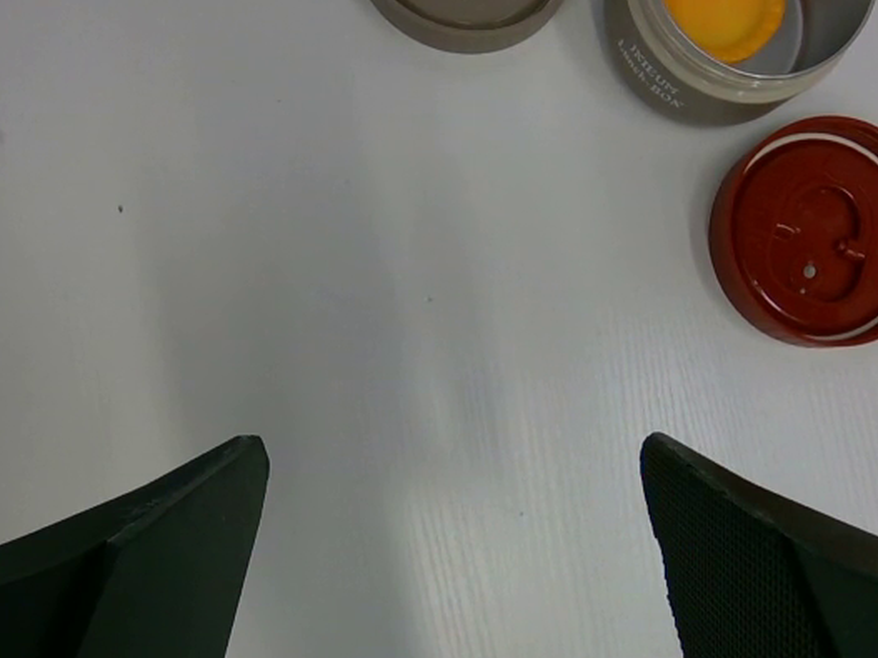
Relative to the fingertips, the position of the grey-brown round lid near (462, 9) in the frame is higher.
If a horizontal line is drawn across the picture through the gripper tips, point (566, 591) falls below it.
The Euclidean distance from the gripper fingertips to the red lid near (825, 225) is 286 mm.
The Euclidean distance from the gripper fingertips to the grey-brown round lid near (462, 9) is 259 mm.
